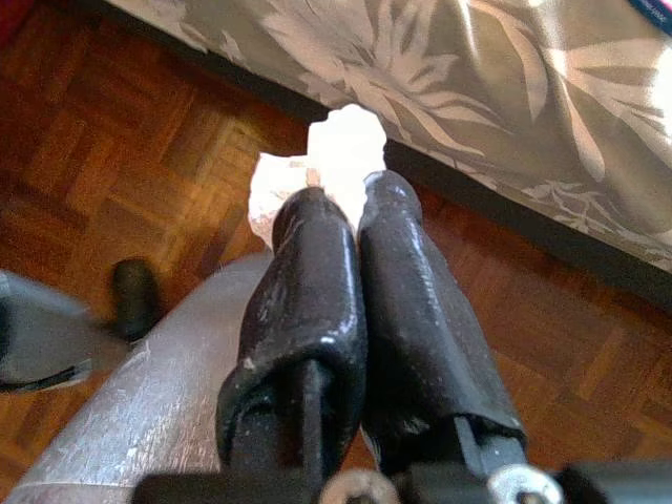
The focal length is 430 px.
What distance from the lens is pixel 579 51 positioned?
0.218 metres

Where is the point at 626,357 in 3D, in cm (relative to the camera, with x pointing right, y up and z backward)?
(49.1, -18.7, -69.4)

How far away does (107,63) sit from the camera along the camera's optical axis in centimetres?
65.0

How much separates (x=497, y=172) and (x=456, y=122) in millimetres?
89

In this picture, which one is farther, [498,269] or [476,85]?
[498,269]

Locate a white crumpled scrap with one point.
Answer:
[333, 156]

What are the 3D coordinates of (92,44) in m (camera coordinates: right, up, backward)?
(-0.376, 0.314, -0.649)

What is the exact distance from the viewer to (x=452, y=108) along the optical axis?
303mm

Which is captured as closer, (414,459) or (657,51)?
(414,459)

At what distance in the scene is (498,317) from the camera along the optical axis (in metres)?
0.693

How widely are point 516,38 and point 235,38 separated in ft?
0.861

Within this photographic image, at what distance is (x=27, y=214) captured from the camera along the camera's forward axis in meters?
0.675

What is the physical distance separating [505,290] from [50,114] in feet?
2.575

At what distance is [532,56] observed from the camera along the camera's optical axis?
0.747 ft

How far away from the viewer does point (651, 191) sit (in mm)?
277

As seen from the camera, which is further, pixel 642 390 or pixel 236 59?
pixel 642 390

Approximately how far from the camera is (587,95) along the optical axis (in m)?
0.231

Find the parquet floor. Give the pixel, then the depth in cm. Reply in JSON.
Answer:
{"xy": [116, 156], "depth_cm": 65.9}

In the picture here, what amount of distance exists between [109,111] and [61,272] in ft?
0.890
